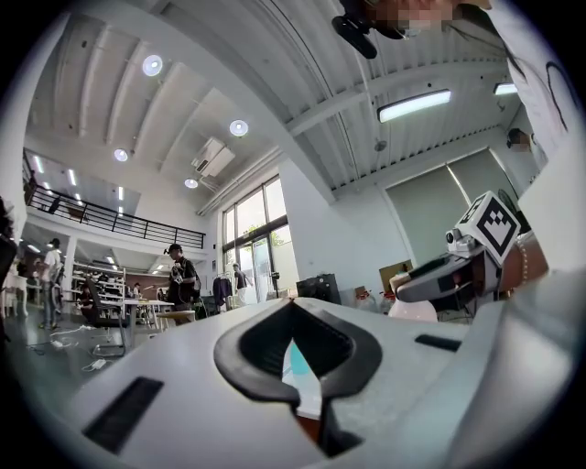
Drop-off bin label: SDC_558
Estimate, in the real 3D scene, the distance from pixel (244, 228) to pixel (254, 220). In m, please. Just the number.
0.56
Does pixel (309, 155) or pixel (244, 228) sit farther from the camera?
pixel (244, 228)
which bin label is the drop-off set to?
The drop-off bin label is SDC_558.
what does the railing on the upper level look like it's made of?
It looks like dark painted metal.
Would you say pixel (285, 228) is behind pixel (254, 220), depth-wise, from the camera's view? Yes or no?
No.
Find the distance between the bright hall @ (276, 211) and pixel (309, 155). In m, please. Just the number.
2.87
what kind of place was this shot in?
It's a large, high-ceilinged indoor workspace with a railed upper level and tall windows.
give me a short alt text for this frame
Fisheye view past a black gripper into a white, high-ceilinged workspace with people in the background.
